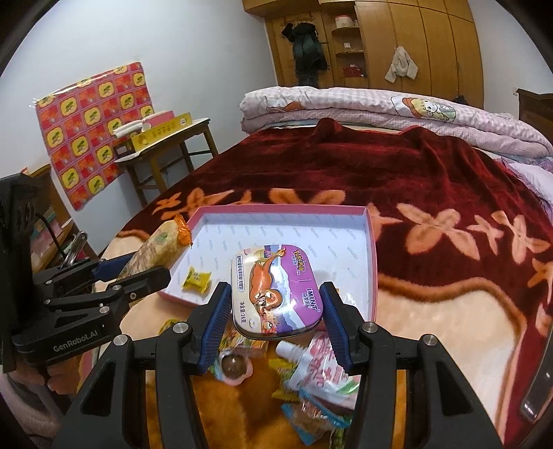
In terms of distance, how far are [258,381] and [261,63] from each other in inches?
134.31

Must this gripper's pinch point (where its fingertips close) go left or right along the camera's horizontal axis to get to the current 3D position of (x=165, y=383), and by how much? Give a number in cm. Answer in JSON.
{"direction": "left", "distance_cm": 3.5}

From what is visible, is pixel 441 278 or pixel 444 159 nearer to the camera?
pixel 441 278

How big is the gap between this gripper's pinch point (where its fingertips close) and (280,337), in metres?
0.04

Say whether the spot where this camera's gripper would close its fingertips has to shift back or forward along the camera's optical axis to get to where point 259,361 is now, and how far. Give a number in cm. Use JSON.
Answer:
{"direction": "forward", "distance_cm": 5.9}

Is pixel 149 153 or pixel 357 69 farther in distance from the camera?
pixel 357 69

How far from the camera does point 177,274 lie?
0.29 m

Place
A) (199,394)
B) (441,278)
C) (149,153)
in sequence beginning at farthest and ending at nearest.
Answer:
(149,153)
(441,278)
(199,394)

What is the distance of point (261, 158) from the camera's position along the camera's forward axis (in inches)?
24.23

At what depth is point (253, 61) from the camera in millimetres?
2204

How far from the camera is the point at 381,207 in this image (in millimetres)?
333

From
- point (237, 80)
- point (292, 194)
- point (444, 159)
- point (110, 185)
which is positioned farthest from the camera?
point (237, 80)

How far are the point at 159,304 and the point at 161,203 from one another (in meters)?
0.33

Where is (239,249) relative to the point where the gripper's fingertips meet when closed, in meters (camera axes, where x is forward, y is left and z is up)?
(0.181, 0.056, 0.012)

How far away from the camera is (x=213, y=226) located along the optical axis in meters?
0.36

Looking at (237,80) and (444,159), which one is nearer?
(444,159)

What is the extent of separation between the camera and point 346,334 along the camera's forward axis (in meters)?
0.07

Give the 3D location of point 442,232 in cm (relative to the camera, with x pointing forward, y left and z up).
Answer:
(25.1, -25.0, -0.1)

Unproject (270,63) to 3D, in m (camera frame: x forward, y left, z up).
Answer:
(2.555, 0.111, 2.640)

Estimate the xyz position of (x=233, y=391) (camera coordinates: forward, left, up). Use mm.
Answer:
(167, 44, -160)

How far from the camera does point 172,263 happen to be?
0.16 meters

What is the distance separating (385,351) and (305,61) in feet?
10.96

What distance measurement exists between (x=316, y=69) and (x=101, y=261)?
135.49 inches

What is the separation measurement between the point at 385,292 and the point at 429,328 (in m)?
0.07

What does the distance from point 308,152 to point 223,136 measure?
1791mm

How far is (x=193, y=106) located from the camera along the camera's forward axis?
158.1 cm

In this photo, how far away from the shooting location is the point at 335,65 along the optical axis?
2264mm
